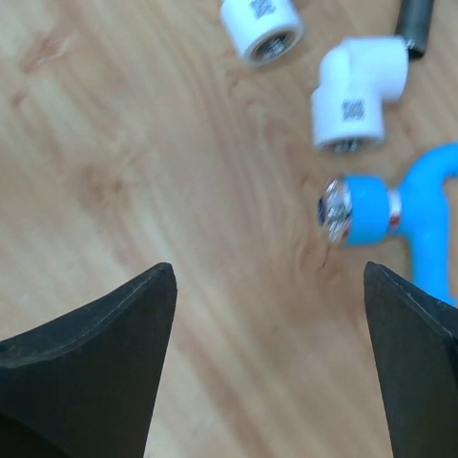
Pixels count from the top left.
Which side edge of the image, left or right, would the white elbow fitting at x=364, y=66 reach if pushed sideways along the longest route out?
Left.

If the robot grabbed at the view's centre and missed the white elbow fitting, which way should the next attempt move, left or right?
Right.

